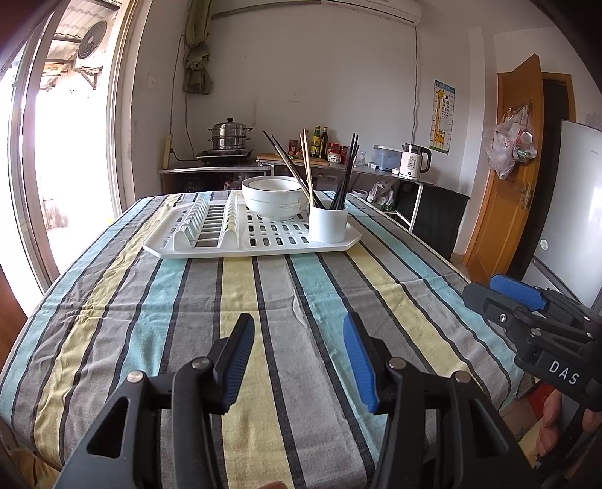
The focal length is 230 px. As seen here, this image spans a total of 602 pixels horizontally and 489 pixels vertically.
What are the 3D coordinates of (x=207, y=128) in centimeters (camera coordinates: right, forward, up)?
(-71.1, 152.3, 102.9)

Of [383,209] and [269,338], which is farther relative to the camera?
[383,209]

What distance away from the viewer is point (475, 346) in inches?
8.29

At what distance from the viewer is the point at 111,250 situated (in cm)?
33.8

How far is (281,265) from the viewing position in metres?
0.343

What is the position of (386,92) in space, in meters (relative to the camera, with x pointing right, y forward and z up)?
(0.712, 1.401, 1.333)

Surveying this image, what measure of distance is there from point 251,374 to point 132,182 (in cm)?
129.4

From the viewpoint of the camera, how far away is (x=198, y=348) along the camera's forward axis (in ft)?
0.649

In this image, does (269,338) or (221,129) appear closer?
(269,338)

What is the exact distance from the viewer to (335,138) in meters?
1.603

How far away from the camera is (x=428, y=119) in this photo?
4.873 feet

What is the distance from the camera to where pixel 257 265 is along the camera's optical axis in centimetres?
33.6

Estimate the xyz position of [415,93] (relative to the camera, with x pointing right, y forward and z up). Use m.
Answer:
(0.983, 1.379, 1.376)

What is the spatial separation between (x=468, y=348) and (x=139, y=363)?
1.191 ft

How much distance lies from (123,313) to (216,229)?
0.819ft

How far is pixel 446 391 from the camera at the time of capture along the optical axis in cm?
6.1

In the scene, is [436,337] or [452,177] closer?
[436,337]

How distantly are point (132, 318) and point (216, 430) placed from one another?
0.167 meters

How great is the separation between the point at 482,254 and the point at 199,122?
8.510 feet

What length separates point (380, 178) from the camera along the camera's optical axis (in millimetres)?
1640

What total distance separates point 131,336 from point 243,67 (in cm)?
192.6

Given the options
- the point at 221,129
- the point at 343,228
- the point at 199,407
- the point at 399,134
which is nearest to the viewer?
the point at 199,407

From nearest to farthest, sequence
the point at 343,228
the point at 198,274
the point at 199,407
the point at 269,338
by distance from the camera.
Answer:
the point at 199,407
the point at 269,338
the point at 198,274
the point at 343,228

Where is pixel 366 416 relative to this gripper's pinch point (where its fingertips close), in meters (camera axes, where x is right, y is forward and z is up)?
(0.056, 0.019, -0.093)

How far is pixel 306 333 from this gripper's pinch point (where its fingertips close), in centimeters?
11.0

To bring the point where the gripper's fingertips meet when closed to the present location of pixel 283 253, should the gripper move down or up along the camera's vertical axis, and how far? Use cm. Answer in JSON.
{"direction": "up", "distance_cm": 4.3}

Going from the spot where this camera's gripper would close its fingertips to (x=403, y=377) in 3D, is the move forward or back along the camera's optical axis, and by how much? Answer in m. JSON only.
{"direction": "back", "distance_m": 0.064}
